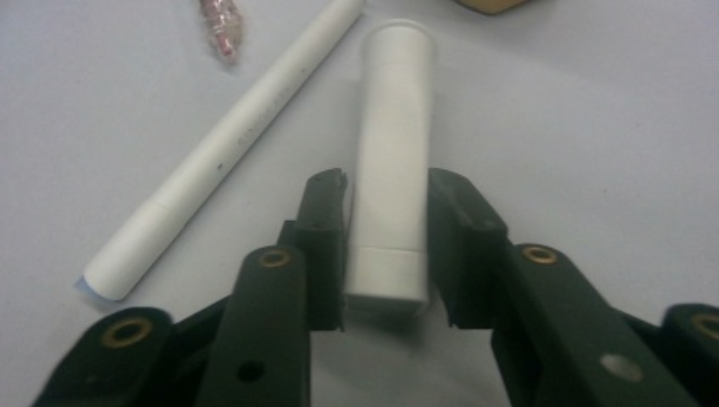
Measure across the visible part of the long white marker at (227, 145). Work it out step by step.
Actual size ≈ 1.2 cm
Edge pixels: (210, 131), (240, 156)
Size in the image = sqrt((240 - 210)^2 + (156 - 131)^2) = 39 px
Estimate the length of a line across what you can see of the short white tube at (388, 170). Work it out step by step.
Actual size ≈ 1.8 cm
Edge pixels: (357, 170), (428, 172)
Size in the image = sqrt((428 - 357)^2 + (172 - 170)^2) = 71 px
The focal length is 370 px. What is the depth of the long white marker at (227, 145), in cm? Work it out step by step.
Depth = focal length * actual size / size in the image = 370 * 1.2 / 39 = 11.4 cm
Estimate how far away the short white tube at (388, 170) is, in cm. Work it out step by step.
Depth = focal length * actual size / size in the image = 370 * 1.8 / 71 = 9.4 cm
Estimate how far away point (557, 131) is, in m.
0.127
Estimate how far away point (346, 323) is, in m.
0.095
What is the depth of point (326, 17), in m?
0.144
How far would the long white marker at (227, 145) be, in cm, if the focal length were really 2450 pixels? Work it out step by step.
Depth = focal length * actual size / size in the image = 2450 * 1.2 / 39 = 75.4 cm
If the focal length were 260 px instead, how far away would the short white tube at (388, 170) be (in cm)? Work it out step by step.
Depth = focal length * actual size / size in the image = 260 * 1.8 / 71 = 6.6 cm
